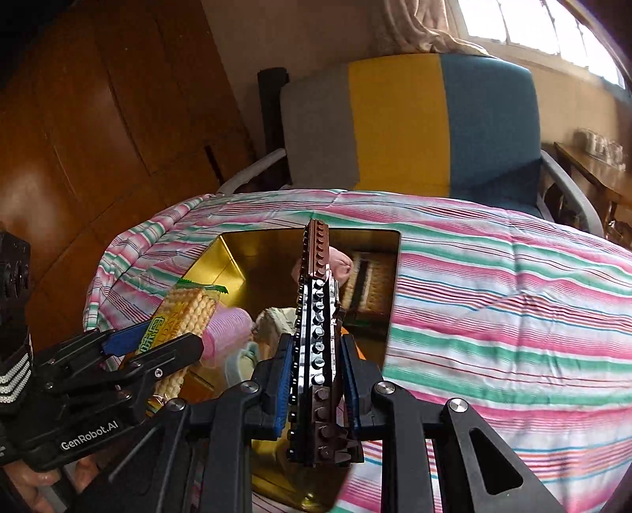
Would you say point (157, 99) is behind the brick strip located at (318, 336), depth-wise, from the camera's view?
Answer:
yes
